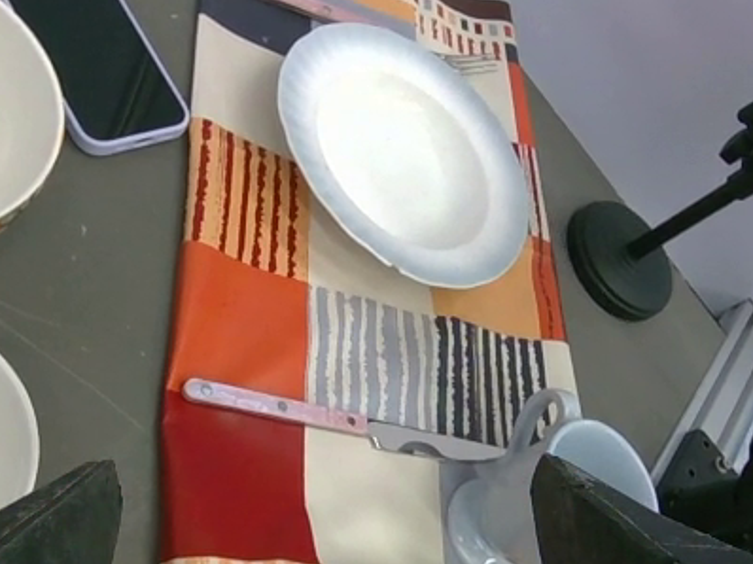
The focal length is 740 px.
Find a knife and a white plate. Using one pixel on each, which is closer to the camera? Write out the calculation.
Knife: at (386, 438), depth ≈ 45.5 cm
White plate: at (394, 141), depth ≈ 53.6 cm
Compare the depths: 45.5 < 53.6
Closer: knife
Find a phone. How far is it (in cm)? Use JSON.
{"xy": [125, 106], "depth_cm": 43.7}
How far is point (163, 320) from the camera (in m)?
0.414
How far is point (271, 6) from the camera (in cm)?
54.4
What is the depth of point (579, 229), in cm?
62.2
